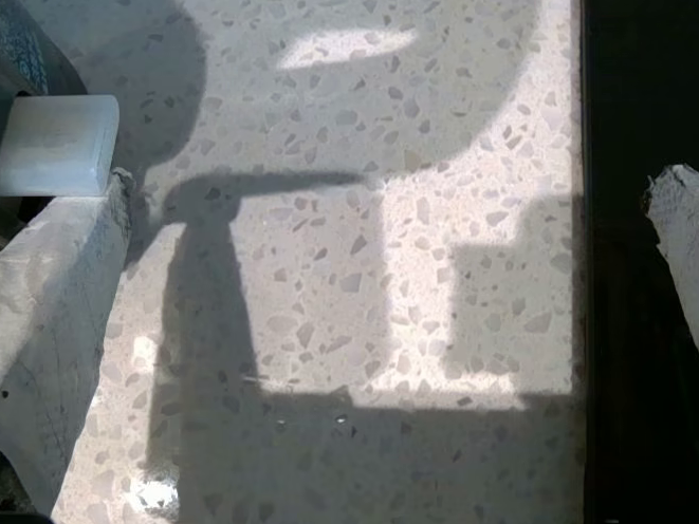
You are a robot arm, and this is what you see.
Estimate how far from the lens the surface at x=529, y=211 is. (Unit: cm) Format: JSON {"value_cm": 15.3}
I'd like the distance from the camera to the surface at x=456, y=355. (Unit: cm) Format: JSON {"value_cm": 14.4}
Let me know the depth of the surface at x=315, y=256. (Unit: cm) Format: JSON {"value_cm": 15.5}
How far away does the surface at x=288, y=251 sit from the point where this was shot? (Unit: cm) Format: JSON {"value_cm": 15.5}
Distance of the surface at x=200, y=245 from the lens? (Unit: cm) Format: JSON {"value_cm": 15.8}
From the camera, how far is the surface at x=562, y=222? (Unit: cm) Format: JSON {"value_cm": 15.1}
